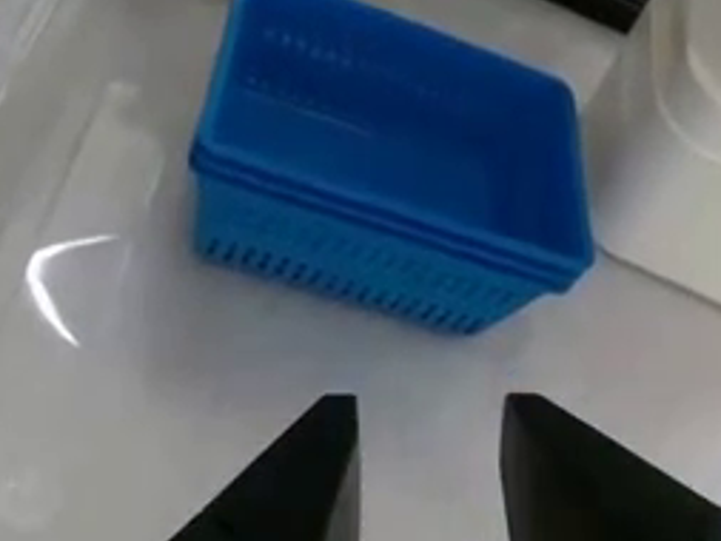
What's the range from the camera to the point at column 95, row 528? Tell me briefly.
288 mm, roughly.
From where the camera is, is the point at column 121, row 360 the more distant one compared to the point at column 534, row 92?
Nope
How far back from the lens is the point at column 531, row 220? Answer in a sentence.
It's roughly 389 mm from the lens.
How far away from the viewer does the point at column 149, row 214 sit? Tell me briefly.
About 369 mm.
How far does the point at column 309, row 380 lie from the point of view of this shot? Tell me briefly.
Looks like 352 mm.
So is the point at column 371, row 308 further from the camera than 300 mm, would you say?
Yep
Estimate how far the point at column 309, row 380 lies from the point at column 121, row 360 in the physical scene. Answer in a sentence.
The distance is about 70 mm.
